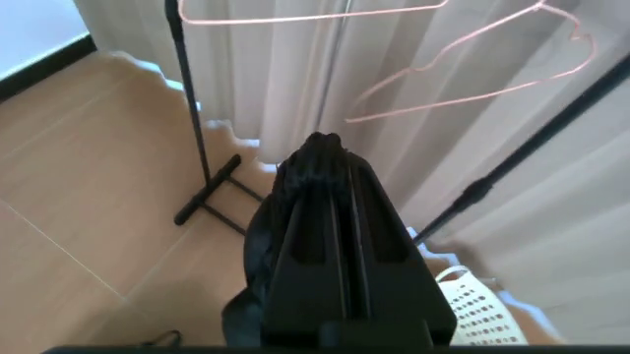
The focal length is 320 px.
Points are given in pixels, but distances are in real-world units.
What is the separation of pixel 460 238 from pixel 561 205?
1.299 ft

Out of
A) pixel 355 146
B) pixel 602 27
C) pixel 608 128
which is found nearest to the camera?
pixel 602 27

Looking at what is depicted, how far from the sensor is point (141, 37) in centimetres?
145.5

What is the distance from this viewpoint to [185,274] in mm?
1196

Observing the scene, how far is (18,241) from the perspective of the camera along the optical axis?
3.788 ft

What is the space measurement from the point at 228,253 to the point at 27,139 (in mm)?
1029

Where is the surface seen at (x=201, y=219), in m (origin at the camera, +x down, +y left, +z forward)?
(0.176, 0.467, 1.322)

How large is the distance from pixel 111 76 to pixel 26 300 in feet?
3.636

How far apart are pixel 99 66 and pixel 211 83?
2.582 ft

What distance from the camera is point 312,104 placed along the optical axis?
1.019m

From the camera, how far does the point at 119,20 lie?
143.4 centimetres

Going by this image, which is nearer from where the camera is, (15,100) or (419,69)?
(419,69)

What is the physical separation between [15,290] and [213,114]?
0.973 meters

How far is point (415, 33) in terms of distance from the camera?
728 mm

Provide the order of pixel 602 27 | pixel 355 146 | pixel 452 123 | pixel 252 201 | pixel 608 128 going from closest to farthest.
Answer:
pixel 602 27 → pixel 608 128 → pixel 452 123 → pixel 355 146 → pixel 252 201

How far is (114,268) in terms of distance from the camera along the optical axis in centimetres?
116.6

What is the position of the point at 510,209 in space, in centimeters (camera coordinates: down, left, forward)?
(9.9, -59.5, 96.8)

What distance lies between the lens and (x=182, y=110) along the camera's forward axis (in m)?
1.604

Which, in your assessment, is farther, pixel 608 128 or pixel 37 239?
pixel 37 239

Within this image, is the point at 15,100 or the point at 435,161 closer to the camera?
the point at 435,161

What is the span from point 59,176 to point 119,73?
2.134 ft

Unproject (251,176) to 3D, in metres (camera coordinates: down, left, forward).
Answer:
(-0.004, 0.287, 1.466)

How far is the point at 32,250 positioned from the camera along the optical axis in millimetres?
1148
